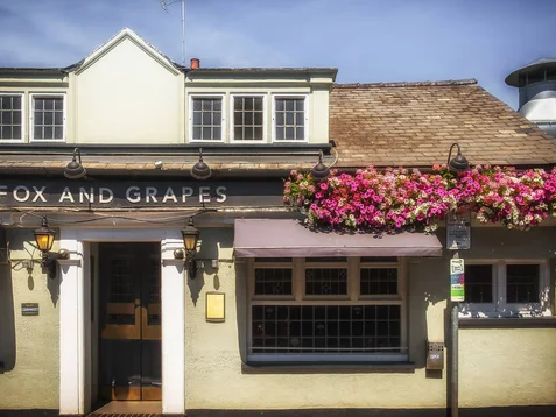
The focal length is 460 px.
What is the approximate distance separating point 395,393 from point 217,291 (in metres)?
3.45

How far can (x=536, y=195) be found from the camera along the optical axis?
7.20 m

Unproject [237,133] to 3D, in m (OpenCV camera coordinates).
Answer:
(-0.75, -1.38, 8.34)

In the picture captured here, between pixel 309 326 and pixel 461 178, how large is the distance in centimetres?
355

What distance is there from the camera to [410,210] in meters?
7.22

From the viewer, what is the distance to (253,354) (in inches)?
312

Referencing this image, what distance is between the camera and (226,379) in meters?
7.69

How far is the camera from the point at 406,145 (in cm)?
873

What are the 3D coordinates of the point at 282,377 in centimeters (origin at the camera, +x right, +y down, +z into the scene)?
(7, 285, 772)

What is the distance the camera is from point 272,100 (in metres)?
8.31

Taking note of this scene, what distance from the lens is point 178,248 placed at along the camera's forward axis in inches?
301

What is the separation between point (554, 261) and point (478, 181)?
2.11 metres

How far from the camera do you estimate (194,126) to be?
8250 mm

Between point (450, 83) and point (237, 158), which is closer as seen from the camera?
point (237, 158)

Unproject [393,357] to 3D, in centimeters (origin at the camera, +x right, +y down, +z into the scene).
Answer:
(198, 255, 795)

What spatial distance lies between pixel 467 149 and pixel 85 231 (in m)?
6.95

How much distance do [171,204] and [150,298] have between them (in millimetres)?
1877

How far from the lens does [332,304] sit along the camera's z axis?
26.4ft

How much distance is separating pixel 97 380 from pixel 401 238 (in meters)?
5.96

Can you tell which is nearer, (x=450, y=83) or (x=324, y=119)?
(x=324, y=119)
